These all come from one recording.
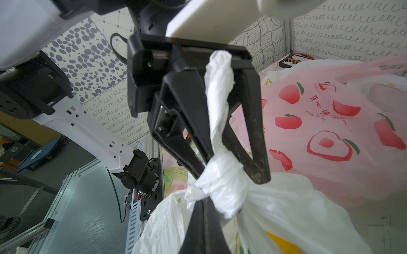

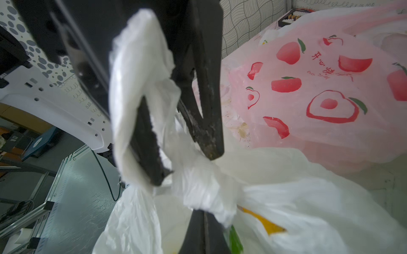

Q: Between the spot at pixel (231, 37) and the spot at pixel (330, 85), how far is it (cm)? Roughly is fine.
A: ~48 cm
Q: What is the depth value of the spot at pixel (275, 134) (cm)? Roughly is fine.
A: ~25 cm
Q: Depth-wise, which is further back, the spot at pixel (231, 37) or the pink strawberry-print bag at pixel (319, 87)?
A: the spot at pixel (231, 37)
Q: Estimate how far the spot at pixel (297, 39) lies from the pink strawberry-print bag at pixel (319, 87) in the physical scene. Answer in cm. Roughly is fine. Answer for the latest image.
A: ~16 cm
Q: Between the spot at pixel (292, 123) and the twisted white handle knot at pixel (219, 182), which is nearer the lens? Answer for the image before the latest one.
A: the twisted white handle knot at pixel (219, 182)
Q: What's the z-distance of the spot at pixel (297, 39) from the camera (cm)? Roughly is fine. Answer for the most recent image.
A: ~34 cm
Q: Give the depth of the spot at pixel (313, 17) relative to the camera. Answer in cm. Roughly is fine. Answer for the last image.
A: ~37 cm
